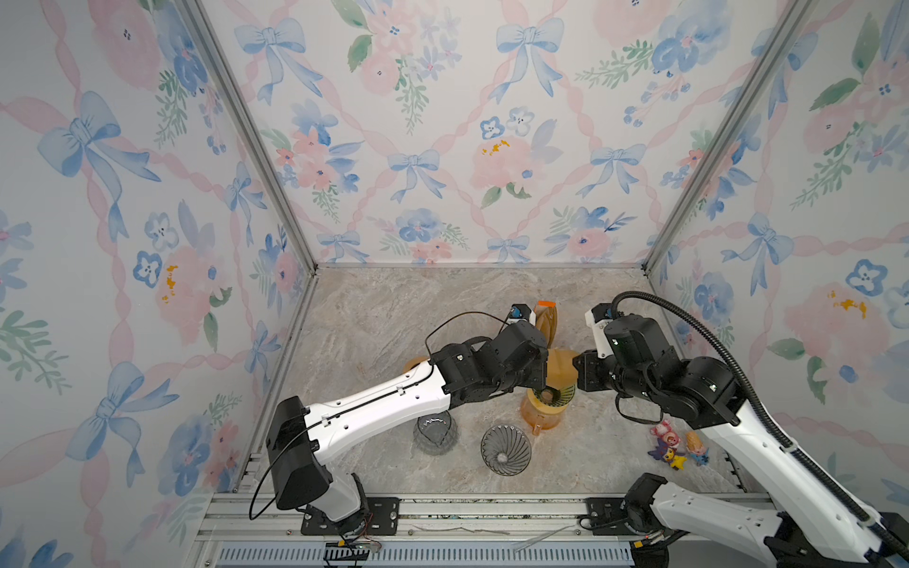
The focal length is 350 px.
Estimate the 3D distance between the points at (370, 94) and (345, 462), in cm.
88.2
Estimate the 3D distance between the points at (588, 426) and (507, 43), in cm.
92.2
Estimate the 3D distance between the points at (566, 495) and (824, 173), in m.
0.829
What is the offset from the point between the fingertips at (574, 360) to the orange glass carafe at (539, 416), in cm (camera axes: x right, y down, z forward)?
-4.0, 15.4, 13.4
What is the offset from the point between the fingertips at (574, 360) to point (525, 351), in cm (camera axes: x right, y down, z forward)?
-13.2, -4.2, -18.2
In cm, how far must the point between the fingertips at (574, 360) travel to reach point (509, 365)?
22.9
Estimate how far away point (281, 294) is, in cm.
109.6
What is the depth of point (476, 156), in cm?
98.3
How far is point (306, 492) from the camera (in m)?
0.438
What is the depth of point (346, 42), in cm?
77.9
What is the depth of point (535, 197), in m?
1.087
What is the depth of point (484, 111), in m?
0.900
